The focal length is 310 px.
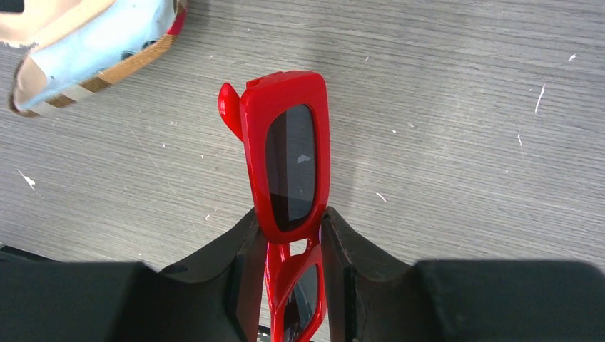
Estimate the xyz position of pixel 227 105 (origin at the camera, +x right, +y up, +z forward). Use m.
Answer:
(-0.023, 0.023, 0.101)

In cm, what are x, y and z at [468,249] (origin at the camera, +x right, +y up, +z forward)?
(12.9, -5.6, 23.3)

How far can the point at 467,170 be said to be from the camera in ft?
0.688

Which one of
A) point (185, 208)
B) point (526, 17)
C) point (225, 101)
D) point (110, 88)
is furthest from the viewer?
point (185, 208)

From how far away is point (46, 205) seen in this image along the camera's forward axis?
313mm

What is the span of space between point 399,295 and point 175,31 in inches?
8.05

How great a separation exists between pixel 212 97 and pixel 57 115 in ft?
0.491

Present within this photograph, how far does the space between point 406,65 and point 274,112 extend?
0.125 m

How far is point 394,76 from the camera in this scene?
19.6cm

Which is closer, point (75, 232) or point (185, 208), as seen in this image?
point (185, 208)

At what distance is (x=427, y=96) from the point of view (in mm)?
196

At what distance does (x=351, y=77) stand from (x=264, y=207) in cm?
12.9

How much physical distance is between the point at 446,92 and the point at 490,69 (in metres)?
0.026

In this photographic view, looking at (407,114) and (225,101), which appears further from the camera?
(407,114)

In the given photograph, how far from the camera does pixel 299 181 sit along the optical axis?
11.8 cm

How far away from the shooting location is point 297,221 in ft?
0.397

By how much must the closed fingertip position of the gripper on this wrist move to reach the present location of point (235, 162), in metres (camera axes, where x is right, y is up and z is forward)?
(-0.048, 0.028, 0.096)

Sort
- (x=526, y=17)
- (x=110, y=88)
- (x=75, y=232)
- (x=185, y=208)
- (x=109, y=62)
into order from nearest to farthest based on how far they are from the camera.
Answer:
(x=526, y=17) < (x=109, y=62) < (x=110, y=88) < (x=185, y=208) < (x=75, y=232)

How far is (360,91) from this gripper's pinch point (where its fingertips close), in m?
0.101

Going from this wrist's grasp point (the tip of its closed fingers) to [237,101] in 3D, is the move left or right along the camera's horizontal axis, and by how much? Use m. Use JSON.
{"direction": "left", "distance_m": 0.017}

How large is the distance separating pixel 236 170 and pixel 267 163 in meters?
0.148

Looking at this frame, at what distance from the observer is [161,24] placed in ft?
0.605

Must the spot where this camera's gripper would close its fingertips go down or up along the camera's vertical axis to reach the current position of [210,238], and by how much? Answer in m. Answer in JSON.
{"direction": "down", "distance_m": 0.040}

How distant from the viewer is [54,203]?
30.9 centimetres

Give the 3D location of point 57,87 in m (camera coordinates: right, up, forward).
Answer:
(-0.171, 0.062, 0.217)

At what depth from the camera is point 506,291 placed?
32mm
